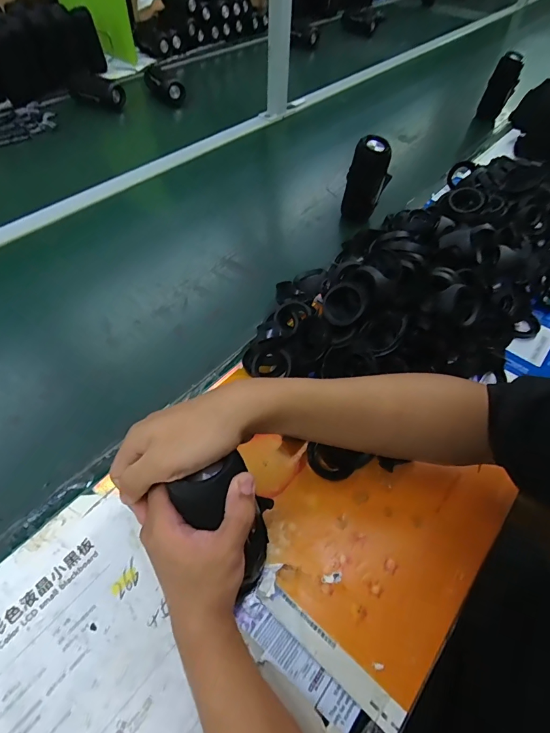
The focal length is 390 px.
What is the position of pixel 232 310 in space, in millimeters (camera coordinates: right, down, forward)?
(-70, -92, 650)

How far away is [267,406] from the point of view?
12.67 inches

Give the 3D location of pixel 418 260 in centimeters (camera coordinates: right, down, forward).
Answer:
(18.8, -13.9, 51.9)

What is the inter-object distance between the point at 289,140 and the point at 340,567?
115.1 cm

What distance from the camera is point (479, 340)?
529mm

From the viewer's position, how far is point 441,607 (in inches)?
15.46

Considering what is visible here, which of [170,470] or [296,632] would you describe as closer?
[170,470]

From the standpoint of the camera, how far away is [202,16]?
1440 millimetres

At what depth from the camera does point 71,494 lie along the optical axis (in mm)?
446

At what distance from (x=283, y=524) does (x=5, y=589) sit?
285 mm

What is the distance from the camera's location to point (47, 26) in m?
1.159

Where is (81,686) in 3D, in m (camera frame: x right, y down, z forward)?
(-0.171, 0.283, 0.349)

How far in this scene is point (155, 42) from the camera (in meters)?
1.405

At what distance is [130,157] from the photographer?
1198mm

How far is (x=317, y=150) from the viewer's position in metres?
1.179

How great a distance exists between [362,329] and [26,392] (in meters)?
0.460

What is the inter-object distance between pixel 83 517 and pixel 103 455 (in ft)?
0.237

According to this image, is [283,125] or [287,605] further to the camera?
[283,125]

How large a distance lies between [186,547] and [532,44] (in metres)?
2.128

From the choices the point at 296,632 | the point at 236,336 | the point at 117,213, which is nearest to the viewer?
the point at 296,632

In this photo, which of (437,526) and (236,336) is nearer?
(437,526)

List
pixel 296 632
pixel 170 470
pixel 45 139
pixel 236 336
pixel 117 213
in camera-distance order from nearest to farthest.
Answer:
pixel 170 470 → pixel 296 632 → pixel 236 336 → pixel 117 213 → pixel 45 139

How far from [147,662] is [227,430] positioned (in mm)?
239
